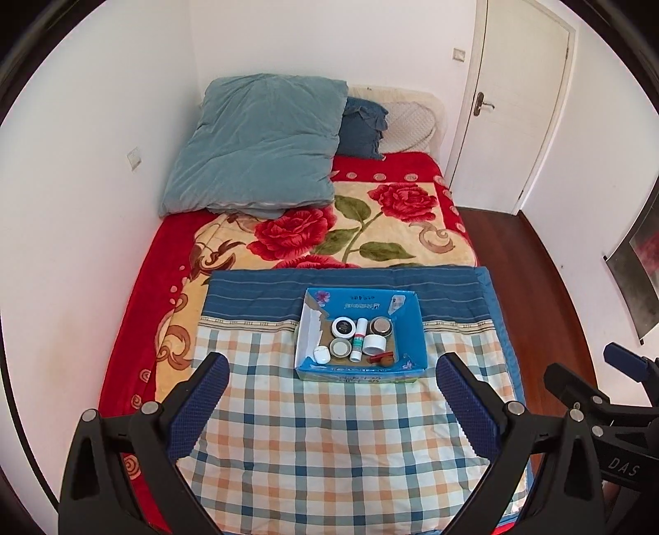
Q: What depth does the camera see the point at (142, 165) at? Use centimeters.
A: 81.9 centimeters
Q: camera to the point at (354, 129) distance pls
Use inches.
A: 50.1 inches
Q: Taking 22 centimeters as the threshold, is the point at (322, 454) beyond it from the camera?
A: yes
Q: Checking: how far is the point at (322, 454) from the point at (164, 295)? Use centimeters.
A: 79.2 centimeters
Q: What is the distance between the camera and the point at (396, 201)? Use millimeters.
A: 1172 millimeters
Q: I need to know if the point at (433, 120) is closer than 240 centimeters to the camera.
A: yes
